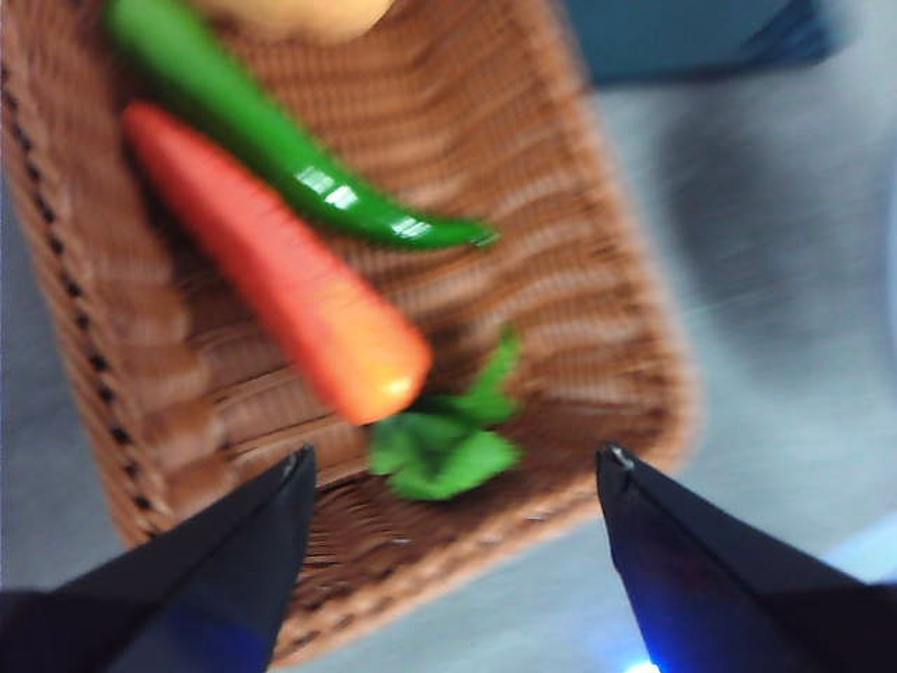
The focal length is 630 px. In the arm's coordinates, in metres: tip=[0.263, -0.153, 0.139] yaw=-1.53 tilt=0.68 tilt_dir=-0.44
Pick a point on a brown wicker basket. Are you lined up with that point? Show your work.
Brown wicker basket: pixel (589, 323)
Going straight down, the gripper lands at: (347, 477)
Error right in the image ≈ 0.090 m
Error up in the image ≈ 0.060 m
Image right, in the arm's axes = (cos(yaw), sin(yaw)) = (cos(-1.53), sin(-1.53)) = (0.041, -0.999)
Image up, in the arm's axes = (-sin(yaw), cos(yaw)) = (0.999, 0.041)
Move = error right × image right + error up × image up = 0.090 × (0.041, -0.999) + 0.060 × (0.999, 0.041) = (0.064, -0.087) m
Target = tip + move = (0.263, -0.153) + (0.064, -0.087) = (0.327, -0.240) m
Distance to move = √(0.064² + (-0.087)²) = 0.108 m
Lined up (within 0.02 m)? 0.108 ≥ 0.02, so no
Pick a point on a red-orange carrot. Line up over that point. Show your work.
Red-orange carrot: pixel (274, 268)
Going straight down, the gripper lands at: (347, 477)
Error right in the image ≈ -0.034 m
Error up in the image ≈ 0.069 m
Image right, in the arm's axes = (cos(yaw), sin(yaw)) = (cos(-1.53), sin(-1.53)) = (0.041, -0.999)
Image up, in the arm's axes = (-sin(yaw), cos(yaw)) = (0.999, 0.041)
Move = error right × image right + error up × image up = -0.034 × (0.041, -0.999) + 0.069 × (0.999, 0.041) = (0.068, 0.037) m
Target = tip + move = (0.263, -0.153) + (0.068, 0.037) = (0.331, -0.116) m
Distance to move = √(0.068² + 0.037²) = 0.077 m
Already lined up (within 0.02 m)? 0.077 ≥ 0.02, so no
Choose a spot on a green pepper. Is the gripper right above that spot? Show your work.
Green pepper: pixel (268, 140)
Going straight down, the gripper lands at: (347, 477)
Error right in the image ≈ -0.038 m
Error up in the image ≈ 0.119 m
Image right, in the arm's axes = (cos(yaw), sin(yaw)) = (cos(-1.53), sin(-1.53)) = (0.041, -0.999)
Image up, in the arm's axes = (-sin(yaw), cos(yaw)) = (0.999, 0.041)
Move = error right × image right + error up × image up = -0.038 × (0.041, -0.999) + 0.119 × (0.999, 0.041) = (0.117, 0.043) m
Target = tip + move = (0.263, -0.153) + (0.117, 0.043) = (0.380, -0.110) m
Distance to move = √(0.117² + 0.043²) = 0.125 m
Lined up (within 0.02 m)? 0.125 ≥ 0.02, so no
